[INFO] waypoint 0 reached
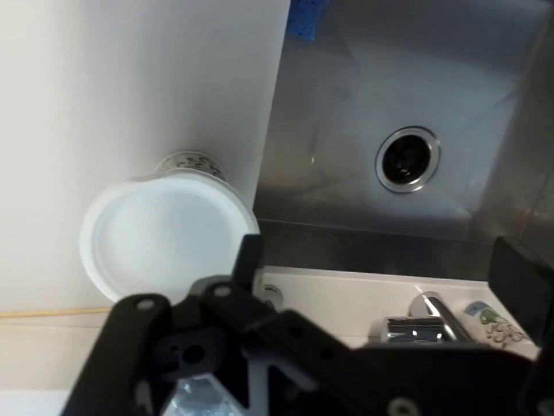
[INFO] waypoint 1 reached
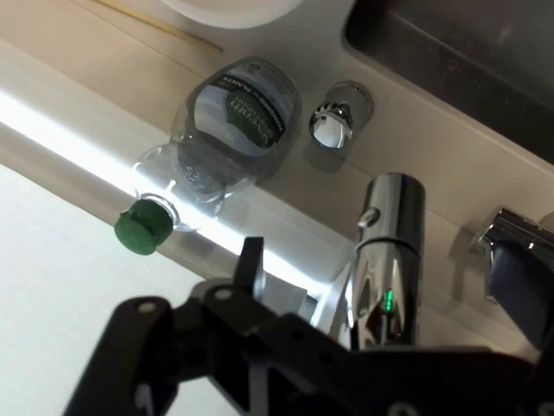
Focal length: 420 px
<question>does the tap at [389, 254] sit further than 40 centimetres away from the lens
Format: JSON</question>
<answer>{"estimate": false}</answer>
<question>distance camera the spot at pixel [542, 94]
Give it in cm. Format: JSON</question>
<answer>{"estimate_cm": 50.1}</answer>
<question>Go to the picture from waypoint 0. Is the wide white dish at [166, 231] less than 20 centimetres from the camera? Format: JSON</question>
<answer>{"estimate": false}</answer>
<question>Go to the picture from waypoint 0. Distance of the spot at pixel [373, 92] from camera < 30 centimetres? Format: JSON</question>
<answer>{"estimate": false}</answer>
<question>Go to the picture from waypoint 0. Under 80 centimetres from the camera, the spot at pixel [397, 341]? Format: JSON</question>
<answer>{"estimate": true}</answer>
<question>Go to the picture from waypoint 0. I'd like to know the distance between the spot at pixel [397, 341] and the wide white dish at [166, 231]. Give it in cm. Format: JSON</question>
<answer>{"estimate_cm": 32.8}</answer>
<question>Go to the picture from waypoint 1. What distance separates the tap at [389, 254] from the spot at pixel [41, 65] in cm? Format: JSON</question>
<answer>{"estimate_cm": 35.8}</answer>
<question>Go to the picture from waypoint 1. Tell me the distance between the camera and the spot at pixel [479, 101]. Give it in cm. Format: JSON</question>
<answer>{"estimate_cm": 49.2}</answer>
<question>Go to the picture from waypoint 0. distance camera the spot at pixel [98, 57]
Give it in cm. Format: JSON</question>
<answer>{"estimate_cm": 41.9}</answer>
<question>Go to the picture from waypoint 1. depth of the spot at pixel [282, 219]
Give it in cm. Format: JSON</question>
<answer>{"estimate_cm": 38.6}</answer>
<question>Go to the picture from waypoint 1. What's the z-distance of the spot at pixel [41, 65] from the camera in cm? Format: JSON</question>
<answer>{"estimate_cm": 37.9}</answer>
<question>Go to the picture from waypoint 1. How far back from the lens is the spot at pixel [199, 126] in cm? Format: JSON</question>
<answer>{"estimate_cm": 30.7}</answer>
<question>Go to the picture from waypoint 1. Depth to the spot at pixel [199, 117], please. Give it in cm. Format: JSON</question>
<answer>{"estimate_cm": 31.4}</answer>
